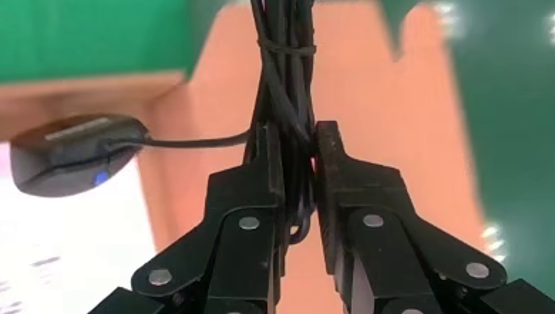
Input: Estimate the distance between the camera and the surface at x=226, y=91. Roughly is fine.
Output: about 15 inches
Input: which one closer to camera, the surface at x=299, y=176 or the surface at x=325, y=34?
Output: the surface at x=299, y=176
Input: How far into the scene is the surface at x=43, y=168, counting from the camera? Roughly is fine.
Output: about 12 inches
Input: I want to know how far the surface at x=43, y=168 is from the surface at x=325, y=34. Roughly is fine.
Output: about 8 inches
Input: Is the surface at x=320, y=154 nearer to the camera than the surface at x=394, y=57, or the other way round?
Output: the surface at x=320, y=154
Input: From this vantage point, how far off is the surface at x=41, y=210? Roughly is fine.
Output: about 14 inches
